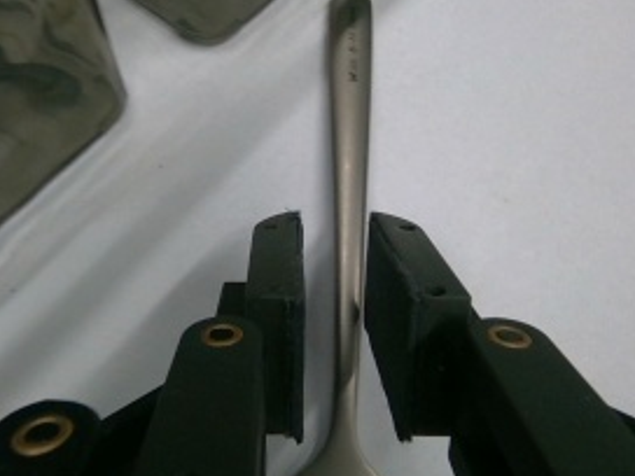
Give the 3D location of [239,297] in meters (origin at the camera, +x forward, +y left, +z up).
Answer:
(0.083, 0.013, -0.010)

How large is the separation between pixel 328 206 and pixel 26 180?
0.073 metres

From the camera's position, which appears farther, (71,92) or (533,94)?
(533,94)

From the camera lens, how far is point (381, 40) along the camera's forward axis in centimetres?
15.4

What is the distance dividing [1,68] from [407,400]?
93 millimetres

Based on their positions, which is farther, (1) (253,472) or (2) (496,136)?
(2) (496,136)

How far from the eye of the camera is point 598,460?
5.1 centimetres

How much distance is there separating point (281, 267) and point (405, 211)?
0.199 feet

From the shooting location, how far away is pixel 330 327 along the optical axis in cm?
10.1

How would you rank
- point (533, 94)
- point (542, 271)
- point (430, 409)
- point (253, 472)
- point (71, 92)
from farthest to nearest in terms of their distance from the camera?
1. point (533, 94)
2. point (542, 271)
3. point (71, 92)
4. point (430, 409)
5. point (253, 472)

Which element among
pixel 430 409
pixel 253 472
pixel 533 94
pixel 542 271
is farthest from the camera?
pixel 533 94

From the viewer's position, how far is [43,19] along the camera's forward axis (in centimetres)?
9.2

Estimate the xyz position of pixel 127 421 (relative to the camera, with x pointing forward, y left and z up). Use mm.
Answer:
(61, 23, -22)

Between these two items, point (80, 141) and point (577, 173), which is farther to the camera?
point (577, 173)

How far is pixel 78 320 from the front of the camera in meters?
0.113

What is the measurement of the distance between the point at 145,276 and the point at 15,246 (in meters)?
0.033

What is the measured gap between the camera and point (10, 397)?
10.5cm

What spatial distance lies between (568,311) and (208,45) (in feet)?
0.396

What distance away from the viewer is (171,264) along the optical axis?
12.0cm

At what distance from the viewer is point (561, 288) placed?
0.429ft

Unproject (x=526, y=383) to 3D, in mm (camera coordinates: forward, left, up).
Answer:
(62, -25, -17)

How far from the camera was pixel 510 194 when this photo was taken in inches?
5.47

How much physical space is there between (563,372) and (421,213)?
7.3cm
